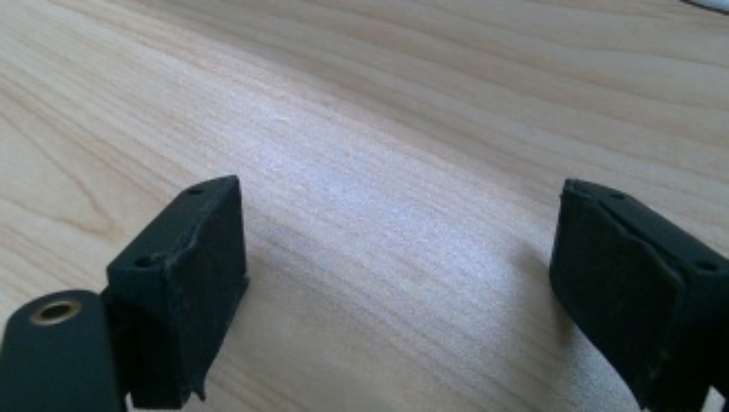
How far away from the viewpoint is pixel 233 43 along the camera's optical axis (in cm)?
13.6

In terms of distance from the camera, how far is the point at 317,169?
4.64 inches

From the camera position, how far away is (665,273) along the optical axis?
65 mm

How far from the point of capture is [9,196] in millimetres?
114

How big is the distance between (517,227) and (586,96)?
4.6cm

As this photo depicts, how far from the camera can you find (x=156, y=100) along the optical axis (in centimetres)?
12.7

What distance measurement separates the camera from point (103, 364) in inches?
2.06

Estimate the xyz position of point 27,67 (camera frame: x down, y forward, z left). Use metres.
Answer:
(-0.039, 0.132, 0.094)

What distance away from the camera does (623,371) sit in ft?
0.244

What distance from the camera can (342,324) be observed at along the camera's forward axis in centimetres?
10.1

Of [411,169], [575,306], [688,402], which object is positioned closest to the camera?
[688,402]

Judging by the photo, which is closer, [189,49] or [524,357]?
[524,357]

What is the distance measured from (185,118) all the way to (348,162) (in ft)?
0.148

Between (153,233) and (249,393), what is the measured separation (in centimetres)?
4.2

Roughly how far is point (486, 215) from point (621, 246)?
40mm

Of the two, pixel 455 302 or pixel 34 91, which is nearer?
pixel 455 302

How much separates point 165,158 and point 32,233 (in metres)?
0.034

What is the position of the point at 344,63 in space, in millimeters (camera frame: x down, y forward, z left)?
(-40, 134, 6)

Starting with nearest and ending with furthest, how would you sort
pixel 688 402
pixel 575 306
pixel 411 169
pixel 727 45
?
pixel 688 402
pixel 575 306
pixel 411 169
pixel 727 45

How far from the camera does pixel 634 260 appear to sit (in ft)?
0.234

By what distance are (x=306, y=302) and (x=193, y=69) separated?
0.243 feet

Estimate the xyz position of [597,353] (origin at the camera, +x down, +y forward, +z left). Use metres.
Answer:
(0.030, 0.100, -0.048)

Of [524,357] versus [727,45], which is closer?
[524,357]
